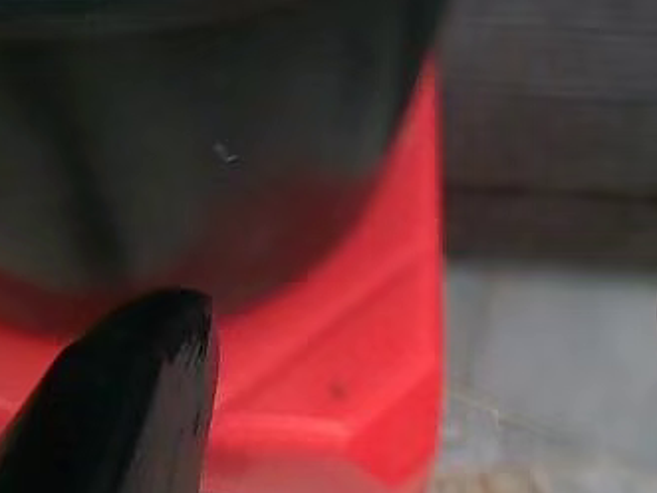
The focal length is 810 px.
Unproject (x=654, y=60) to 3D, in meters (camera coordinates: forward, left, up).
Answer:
(0.503, -0.198, 0.112)

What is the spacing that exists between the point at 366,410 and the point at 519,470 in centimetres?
49.4

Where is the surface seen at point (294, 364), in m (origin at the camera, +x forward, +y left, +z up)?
(0.295, 0.013, -0.044)

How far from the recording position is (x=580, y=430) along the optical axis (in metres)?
0.76

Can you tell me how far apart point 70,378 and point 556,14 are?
0.48 m

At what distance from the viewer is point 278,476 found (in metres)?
0.30

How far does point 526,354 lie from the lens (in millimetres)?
802

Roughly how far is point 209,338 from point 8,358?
21.9 centimetres

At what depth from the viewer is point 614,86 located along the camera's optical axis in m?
0.52

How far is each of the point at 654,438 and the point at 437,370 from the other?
0.55m

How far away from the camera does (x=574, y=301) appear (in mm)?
843

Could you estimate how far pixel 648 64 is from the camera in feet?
1.65

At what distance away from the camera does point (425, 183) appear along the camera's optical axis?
0.33 meters

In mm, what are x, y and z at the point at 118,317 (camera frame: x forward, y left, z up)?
(85, 22, -8)

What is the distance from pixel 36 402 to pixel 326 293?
236mm

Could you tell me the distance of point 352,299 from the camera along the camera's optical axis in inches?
12.04

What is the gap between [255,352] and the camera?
0.29m
